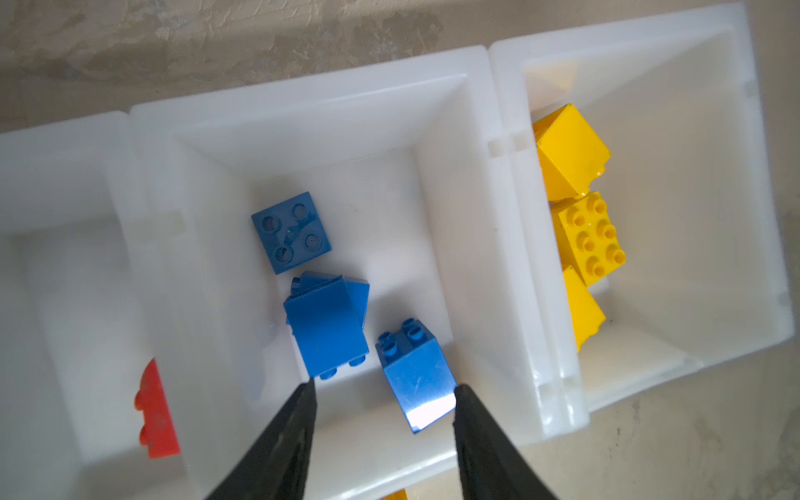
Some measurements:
Input: When swapping the blue brick @ (290, 228) and the small yellow brick @ (587, 315), which object travels toward the left of the frame: the small yellow brick @ (587, 315) or the blue brick @ (290, 228)?
Output: the small yellow brick
Input: After a 90-degree counterclockwise rotation of the image, is the small yellow brick @ (587, 315) positioned above or below the blue brick @ (290, 228)?
Output: above
